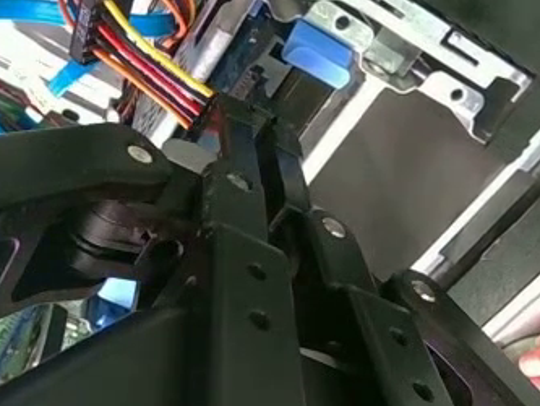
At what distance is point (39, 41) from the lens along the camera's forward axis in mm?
305

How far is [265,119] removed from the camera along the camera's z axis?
15.6cm

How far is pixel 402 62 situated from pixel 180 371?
108 mm

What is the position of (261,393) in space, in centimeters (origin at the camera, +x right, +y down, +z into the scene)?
(-0.1, 2.2, 7.4)

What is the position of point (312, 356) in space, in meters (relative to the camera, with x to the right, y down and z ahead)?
(0.006, 0.023, 0.099)

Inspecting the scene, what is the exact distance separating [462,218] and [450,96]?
34 millimetres

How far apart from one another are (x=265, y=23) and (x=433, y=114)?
0.328ft

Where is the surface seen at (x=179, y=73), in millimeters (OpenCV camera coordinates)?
(-22, -31, 155)

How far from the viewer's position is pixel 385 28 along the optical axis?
15.7cm

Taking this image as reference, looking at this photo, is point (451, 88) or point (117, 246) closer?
point (117, 246)

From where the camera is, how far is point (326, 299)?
4.41 inches

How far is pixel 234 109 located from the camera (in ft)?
0.492

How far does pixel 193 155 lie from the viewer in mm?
130

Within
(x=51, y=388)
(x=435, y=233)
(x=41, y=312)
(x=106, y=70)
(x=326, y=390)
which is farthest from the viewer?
(x=41, y=312)

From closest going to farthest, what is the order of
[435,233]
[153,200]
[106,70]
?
[153,200], [435,233], [106,70]

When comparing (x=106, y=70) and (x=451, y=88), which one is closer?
(x=451, y=88)

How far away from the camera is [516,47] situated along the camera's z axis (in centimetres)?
14.6

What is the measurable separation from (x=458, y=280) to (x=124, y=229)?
0.105m

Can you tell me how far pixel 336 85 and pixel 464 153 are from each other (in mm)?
60

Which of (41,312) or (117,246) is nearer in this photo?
(117,246)

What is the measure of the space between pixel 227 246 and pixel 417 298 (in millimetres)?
46

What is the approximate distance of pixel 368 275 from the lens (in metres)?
0.122

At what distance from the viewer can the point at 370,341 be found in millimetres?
96
